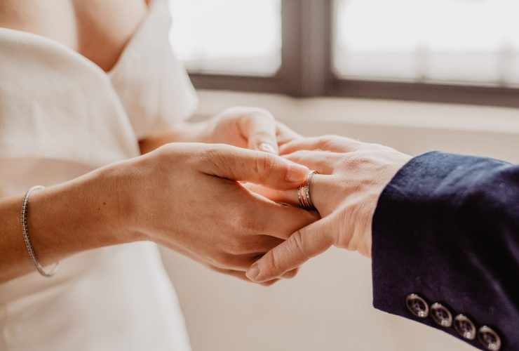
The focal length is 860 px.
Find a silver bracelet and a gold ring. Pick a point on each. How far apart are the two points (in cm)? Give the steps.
Silver bracelet: pixel (29, 239), depth ≈ 52.7 cm
Gold ring: pixel (306, 193), depth ≈ 54.3 cm
Difference across the image ≈ 17.3 cm
Depth difference = 54.3 - 52.7 = 1.6 cm
Straight-line distance = √(difference across the image² + depth difference²) = √(17.3² + 1.6²) = 17.4 cm
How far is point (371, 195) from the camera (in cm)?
49.1
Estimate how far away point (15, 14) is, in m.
0.544
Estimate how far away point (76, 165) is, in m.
0.580
